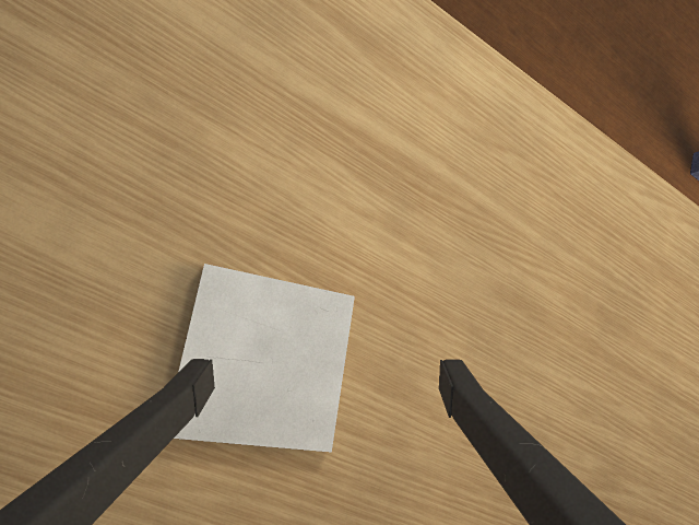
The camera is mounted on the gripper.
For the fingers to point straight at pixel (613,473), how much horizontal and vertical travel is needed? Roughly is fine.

right 17 centimeters, down 12 centimeters

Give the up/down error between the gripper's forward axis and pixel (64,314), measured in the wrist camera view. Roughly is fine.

up 1 centimeter

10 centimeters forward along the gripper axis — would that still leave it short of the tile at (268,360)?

no

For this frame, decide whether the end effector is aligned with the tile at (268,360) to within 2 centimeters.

no

